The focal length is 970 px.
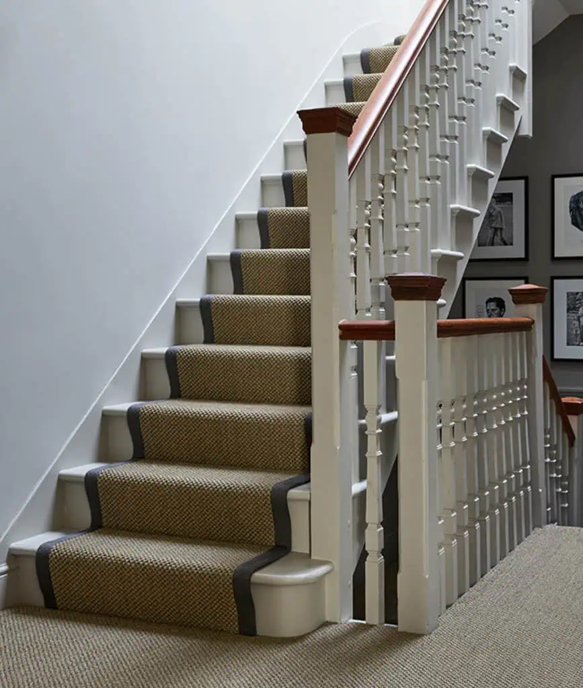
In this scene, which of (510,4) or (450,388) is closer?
(450,388)

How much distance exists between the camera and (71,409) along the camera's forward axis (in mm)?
3244

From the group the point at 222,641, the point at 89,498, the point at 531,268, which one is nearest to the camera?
the point at 222,641

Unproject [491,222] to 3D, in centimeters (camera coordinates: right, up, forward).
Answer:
(132, 80, 639)

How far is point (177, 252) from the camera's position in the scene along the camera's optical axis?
3855 millimetres

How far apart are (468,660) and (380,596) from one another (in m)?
0.36

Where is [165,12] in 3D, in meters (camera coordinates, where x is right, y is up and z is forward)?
(-0.49, 1.29, 3.79)

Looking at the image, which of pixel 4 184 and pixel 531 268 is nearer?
pixel 4 184

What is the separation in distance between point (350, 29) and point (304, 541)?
3.33 metres

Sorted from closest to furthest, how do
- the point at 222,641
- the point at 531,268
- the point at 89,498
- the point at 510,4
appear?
the point at 222,641, the point at 89,498, the point at 510,4, the point at 531,268

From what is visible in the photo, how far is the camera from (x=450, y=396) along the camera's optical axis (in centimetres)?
294

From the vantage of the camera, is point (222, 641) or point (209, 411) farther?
point (209, 411)

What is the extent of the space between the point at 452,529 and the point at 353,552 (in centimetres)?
32

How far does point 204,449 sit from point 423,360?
92 cm

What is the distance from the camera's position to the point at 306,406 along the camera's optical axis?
10.6ft

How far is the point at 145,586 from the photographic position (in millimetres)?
2736

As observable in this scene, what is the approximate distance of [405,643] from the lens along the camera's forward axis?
255cm

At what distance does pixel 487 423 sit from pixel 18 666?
69.7 inches

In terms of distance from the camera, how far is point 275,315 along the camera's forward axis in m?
3.62

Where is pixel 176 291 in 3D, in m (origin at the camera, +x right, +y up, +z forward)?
(-0.45, 0.21, 3.83)

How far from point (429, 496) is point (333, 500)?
0.27 meters

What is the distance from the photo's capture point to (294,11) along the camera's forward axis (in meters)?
4.75

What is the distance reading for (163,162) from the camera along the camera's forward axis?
3762mm
